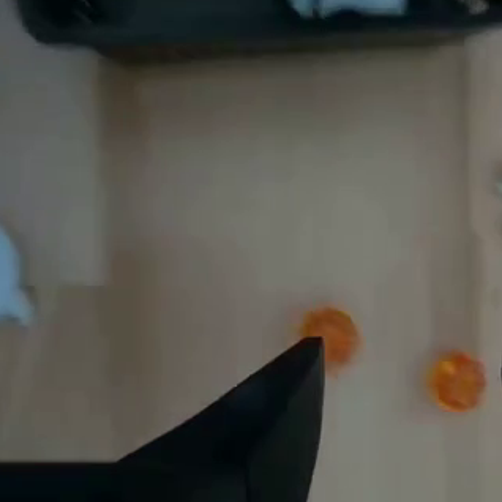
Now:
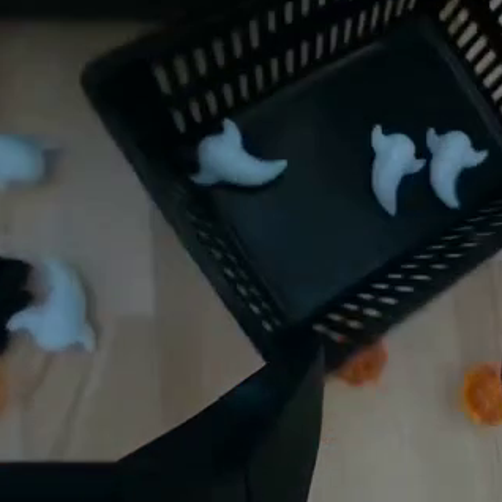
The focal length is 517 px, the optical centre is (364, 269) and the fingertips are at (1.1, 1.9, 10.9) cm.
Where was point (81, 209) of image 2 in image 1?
[14, 153]
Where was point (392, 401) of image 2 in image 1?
[359, 386]
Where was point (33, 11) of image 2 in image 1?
out of view
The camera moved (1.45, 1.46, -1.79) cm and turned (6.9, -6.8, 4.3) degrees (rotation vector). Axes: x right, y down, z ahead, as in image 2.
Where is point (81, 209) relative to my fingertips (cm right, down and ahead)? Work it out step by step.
Same point in image 1: (14, 153)
Lens distortion: small
Corrected for the turn = (14, 153) rotated by (-6.9, 6.8, -4.3) degrees = (97, 245)
Parallax in y = 245 − 209 = 36 px
Pixels from centre = 245 − 269 = -24 px
Depth = (focal length × move down − pixels from centre × move ahead) ÷ parallax = (517 × 1.46 − (-24) × (-1.79)) ÷ 36 = (754.82 − 42.96) ÷ 36 = 711.86 ÷ 36 = 19.8 cm
Right of the camera = (x − centre x) × depth ÷ focal length = (81 − 364) × 19.8 ÷ 517 = -10.8 cm
Down from the camera = (y − centre y) × depth ÷ focal length = (209 − 269) × 19.8 ÷ 517 = -2.3 cm
Offset = (right, down, depth) − fingertips = (-10.8, -2.3, 19.8) − (1.1, 1.9, 10.9) = (-11.9, -4.2, 8.9) cm
If I closed now, would that point be between the fingertips? no
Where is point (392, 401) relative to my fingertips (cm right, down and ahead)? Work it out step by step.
Same point in image 1: (359, 386)
Lens distortion: small
Corrected for the turn = (359, 386) rotated by (-6.9, 6.8, -4.3) degrees = (433, 452)
Parallax in y = 452 − 401 = 51 px
Pixels from centre = 452 − 269 = 183 px
Depth = (focal length × move down − pixels from centre × move ahead) ÷ parallax = (517 × 1.46 − 183 × (-1.79)) ÷ 51 = (754.82 − (-327.57)) ÷ 51 = 1082.39 ÷ 51 = 21.2 cm
Right of the camera = (x − centre x) × depth ÷ focal length = (392 − 364) × 21.2 ÷ 517 = 1.1 cm
Down from the camera = (y − centre y) × depth ÷ focal length = (401 − 269) × 21.2 ÷ 517 = 5.4 cm
Offset = (right, down, depth) − fingertips = (1.1, 5.4, 21.2) − (1.1, 1.9, 10.9) = (0.0, 3.5, 10.3) cm
If I closed now, would that point be between the fingertips? no
